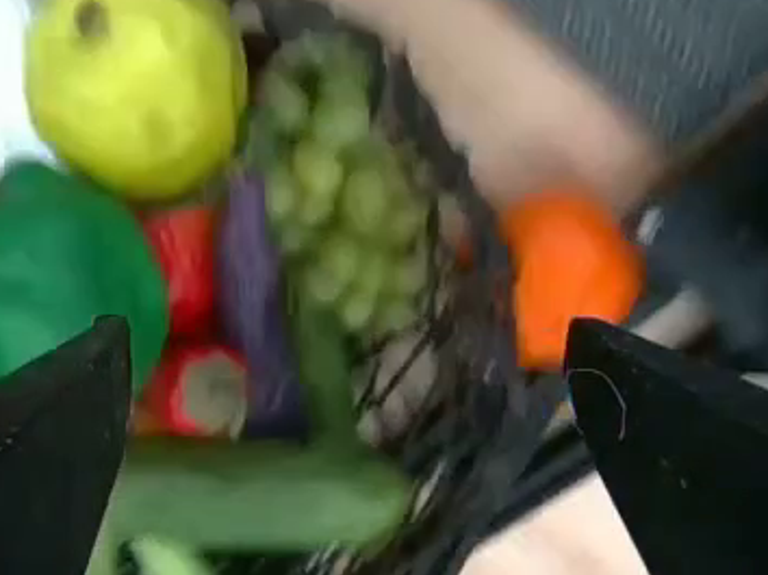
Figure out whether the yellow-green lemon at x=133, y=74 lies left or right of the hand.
Left for the yellow-green lemon at x=133, y=74.
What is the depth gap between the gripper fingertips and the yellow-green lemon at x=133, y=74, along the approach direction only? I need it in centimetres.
10.9 cm along the approach axis.
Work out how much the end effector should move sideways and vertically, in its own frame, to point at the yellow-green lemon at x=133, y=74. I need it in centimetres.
Move the gripper 5.8 cm left and 2.5 cm up.
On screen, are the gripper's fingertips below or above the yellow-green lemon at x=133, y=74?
In the photo, the gripper's fingertips are below the yellow-green lemon at x=133, y=74.
